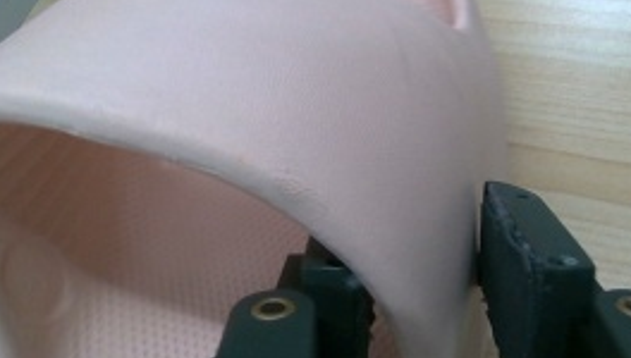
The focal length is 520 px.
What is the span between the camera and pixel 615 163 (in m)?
0.135

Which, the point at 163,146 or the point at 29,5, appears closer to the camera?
the point at 163,146

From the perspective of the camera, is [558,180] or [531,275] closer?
[531,275]

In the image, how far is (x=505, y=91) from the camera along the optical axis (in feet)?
0.510

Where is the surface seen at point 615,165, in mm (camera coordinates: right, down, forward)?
(83, -4, 135)

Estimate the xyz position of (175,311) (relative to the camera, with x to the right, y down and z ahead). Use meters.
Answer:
(-0.032, 0.031, 0.125)

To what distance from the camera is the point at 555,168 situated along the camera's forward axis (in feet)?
0.457

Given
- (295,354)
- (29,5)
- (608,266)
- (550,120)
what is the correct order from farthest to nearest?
(29,5) > (550,120) > (608,266) > (295,354)

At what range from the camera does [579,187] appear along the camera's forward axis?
0.442ft

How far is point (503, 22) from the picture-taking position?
0.168 m

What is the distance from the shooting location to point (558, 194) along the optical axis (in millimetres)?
135

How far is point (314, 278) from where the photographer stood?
0.244ft

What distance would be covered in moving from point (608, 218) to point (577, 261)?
0.074m

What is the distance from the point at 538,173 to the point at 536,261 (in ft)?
0.260

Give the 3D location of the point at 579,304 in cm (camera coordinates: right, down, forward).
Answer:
(3.7, 1.7, 6.7)

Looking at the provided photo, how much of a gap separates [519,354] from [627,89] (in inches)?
4.29

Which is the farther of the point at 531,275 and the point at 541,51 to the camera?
the point at 541,51

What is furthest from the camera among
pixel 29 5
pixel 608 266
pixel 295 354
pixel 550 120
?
pixel 29 5

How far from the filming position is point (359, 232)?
7.3cm

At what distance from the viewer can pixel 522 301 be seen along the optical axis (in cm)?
7.2

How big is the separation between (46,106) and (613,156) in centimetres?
13.5

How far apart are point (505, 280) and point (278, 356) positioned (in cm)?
3.9
